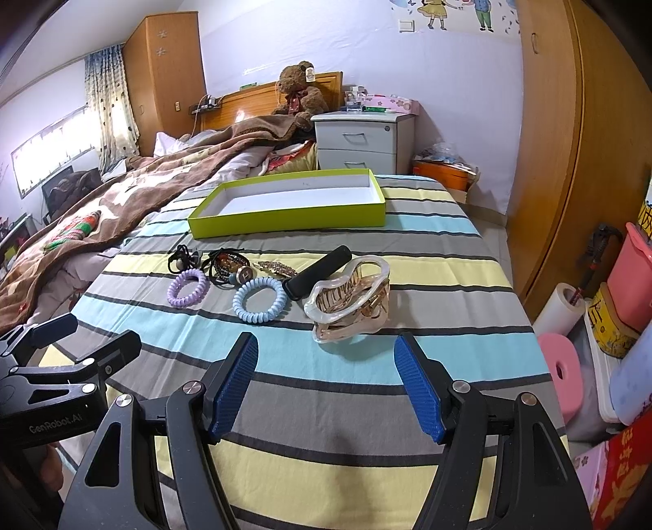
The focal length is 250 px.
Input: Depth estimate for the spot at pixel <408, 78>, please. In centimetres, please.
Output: approx. 103.8 centimetres
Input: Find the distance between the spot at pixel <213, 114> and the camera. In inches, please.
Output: approx. 69.3 inches
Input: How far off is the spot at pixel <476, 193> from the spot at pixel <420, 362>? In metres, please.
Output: approx. 1.538 metres
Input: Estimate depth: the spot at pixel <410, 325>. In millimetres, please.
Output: approx. 197 millimetres
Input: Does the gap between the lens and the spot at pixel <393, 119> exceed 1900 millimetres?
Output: no
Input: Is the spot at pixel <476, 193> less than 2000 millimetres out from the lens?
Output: yes
